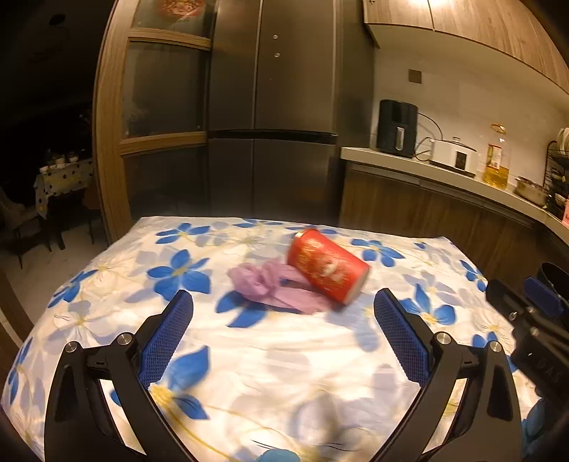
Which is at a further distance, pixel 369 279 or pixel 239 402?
pixel 369 279

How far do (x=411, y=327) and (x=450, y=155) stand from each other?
3.546 ft

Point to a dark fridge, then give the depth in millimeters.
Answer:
[274, 117], 814 millimeters

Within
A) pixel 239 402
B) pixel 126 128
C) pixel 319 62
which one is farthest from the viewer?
pixel 126 128

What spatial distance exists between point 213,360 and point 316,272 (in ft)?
0.458

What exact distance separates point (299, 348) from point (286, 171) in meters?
0.779

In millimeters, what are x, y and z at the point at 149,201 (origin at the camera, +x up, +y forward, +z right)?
(164, 997, -702)

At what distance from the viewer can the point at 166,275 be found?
0.264m

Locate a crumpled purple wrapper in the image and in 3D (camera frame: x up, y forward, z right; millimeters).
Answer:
(274, 287), at (-59, 234, -10)

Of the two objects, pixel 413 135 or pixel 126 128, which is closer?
pixel 126 128

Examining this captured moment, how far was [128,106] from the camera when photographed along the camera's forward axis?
71.0 cm

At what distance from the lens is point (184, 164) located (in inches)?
43.64

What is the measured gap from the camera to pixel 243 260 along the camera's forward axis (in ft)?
1.039

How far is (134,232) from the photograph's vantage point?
0.381 metres

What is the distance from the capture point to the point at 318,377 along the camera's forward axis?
0.517 ft

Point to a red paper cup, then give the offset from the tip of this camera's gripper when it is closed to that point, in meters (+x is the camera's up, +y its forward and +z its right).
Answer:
(326, 270), offset (-0.005, 0.097, 0.046)

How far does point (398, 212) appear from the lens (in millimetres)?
806

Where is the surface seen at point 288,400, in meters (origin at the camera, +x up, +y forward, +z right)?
(-0.133, 0.137, 0.004)

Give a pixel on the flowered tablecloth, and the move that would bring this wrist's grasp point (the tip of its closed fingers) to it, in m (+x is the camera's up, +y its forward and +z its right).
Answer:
[285, 355], offset (-0.077, 0.048, 0.002)

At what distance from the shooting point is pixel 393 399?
129mm

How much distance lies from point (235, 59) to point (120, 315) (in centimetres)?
111.2
